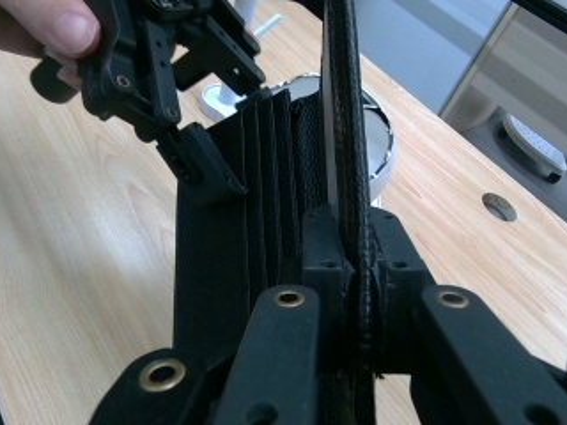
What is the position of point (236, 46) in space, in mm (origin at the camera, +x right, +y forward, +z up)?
(-27, 224, 95)

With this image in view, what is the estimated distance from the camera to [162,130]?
17.0 centimetres

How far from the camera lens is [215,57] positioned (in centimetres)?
21.9

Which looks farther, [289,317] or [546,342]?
[546,342]

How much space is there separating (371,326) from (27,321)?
25.7cm

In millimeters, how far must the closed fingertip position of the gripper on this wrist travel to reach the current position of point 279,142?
77

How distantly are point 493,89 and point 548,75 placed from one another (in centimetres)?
17.9

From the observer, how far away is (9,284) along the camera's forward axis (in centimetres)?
26.9

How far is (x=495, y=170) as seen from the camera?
526 millimetres

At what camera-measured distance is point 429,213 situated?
1.408 feet

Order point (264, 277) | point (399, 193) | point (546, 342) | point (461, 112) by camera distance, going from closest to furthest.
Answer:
point (264, 277)
point (546, 342)
point (399, 193)
point (461, 112)

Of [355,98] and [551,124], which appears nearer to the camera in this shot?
[355,98]

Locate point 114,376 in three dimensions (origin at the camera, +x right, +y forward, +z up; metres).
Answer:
(-0.105, 0.247, -0.102)

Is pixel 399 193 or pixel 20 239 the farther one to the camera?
pixel 399 193

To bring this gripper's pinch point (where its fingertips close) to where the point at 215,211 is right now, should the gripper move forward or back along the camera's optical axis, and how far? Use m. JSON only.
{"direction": "forward", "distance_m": 0.075}

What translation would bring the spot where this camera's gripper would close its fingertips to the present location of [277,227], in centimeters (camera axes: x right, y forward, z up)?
(-2.0, 5.7, 0.0)

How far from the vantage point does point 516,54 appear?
3.994 ft

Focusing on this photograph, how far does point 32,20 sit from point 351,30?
13.4cm

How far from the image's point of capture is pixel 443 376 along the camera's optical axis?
59 mm

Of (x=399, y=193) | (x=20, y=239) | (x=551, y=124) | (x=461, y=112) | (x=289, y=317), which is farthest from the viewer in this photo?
(x=461, y=112)

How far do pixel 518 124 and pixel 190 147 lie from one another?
1851mm

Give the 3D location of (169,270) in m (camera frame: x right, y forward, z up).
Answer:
(-0.087, 0.304, -0.044)

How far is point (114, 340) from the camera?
261 millimetres

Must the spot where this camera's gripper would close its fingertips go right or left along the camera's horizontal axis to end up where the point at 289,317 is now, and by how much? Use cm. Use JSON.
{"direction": "left", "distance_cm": 1.6}

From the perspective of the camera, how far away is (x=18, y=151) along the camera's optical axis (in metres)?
0.343

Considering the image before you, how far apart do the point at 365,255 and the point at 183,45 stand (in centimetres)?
18.2
